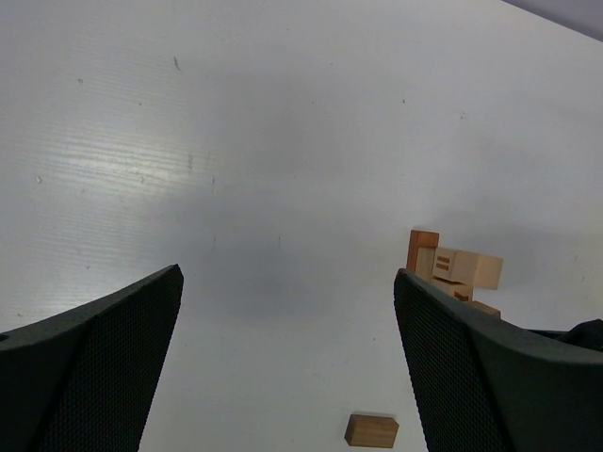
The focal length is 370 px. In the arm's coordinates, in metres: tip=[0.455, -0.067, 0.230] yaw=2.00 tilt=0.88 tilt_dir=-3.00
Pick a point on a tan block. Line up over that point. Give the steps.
Tan block: pixel (472, 268)
Going straight down, the gripper lands at: (222, 234)
Gap right in the picture ≈ 0.213 m
Gap up in the picture ≈ -0.026 m
Picture right, in the arm's axes = (cos(yaw), sin(yaw)) = (cos(2.00), sin(2.00)) = (-0.416, 0.909)
Picture up, in the arm's axes = (-sin(yaw), cos(yaw)) = (-0.909, -0.416)
Move = gap right * picture right + gap up * picture up = 0.213 * (-0.416, 0.909) + (-0.026) * (-0.909, -0.416) = (-0.065, 0.204) m
Goal = tip + move = (0.455, -0.067) + (-0.065, 0.204) = (0.390, 0.137) m
Length of the move = sqrt((-0.065)^2 + 0.204^2) = 0.214 m
Lined up before the move (within 0.02 m)? 0.214 >= 0.02, so no
